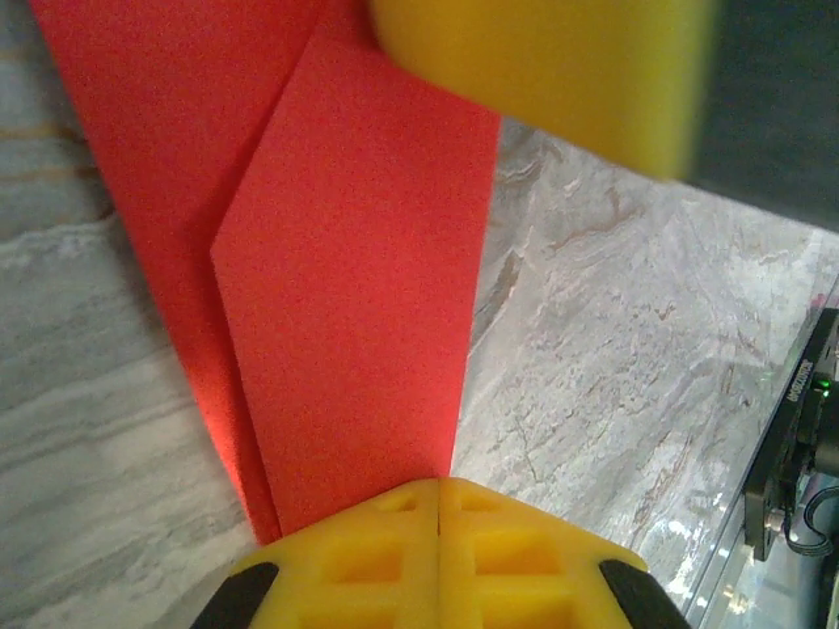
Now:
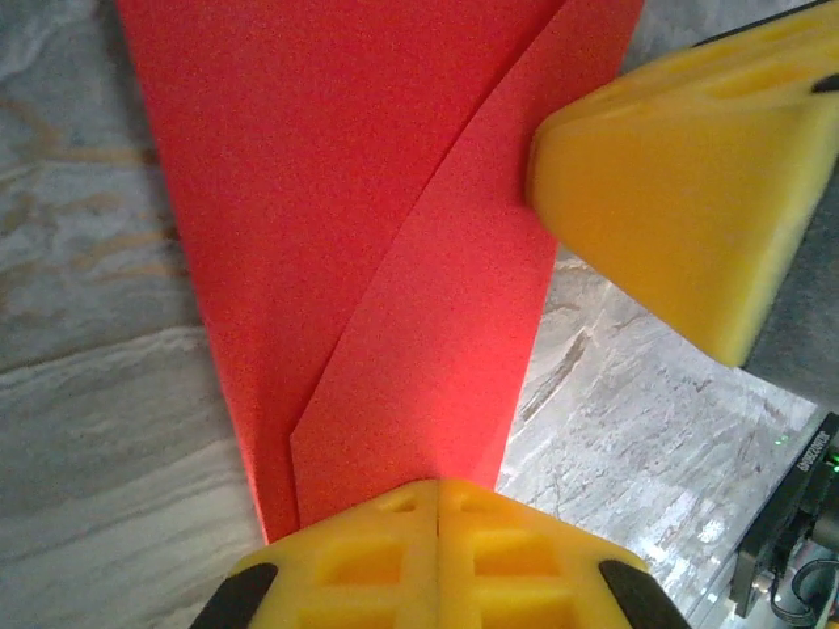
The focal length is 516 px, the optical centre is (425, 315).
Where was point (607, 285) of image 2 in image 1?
[530, 199]
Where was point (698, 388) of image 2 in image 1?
[661, 316]
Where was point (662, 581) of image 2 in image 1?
[666, 533]
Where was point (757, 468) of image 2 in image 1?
[744, 402]
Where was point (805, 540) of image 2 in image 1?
[809, 471]
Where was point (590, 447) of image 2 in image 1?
[551, 384]
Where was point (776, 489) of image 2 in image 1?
[770, 424]
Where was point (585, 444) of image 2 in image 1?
[544, 381]
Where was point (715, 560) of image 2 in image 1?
[720, 507]
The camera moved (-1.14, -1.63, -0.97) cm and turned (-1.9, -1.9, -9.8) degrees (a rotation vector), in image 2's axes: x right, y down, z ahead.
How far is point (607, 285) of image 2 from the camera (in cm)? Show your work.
Match in image 1: (530, 199)
Lens distortion: small
Without the rotation = (530, 199) rotated by (1.9, 1.9, 9.8) degrees = (569, 201)
Parallax in y = 201 - 285 = -84 px
Pixels from centre = 201 - 315 = -114 px
Depth = (focal length * move down - pixels from centre * move ahead) / parallax = (516 * (-1.63) - (-114) * (-0.97)) / (-84) = (-841.08 - 110.58) / (-84) = -951.66 / (-84) = 11.3 cm
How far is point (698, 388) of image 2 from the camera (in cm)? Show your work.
Match in image 1: (661, 316)
Lens distortion: small
Without the rotation = (661, 316) rotated by (1.9, 1.9, 9.8) degrees = (680, 341)
Parallax in y = 341 - 388 = -47 px
Pixels from centre = 341 - 315 = 26 px
Depth = (focal length * move down - pixels from centre * move ahead) / parallax = (516 * (-1.63) - 26 * (-0.97)) / (-47) = (-841.08 - (-25.22)) / (-47) = -815.86 / (-47) = 17.4 cm
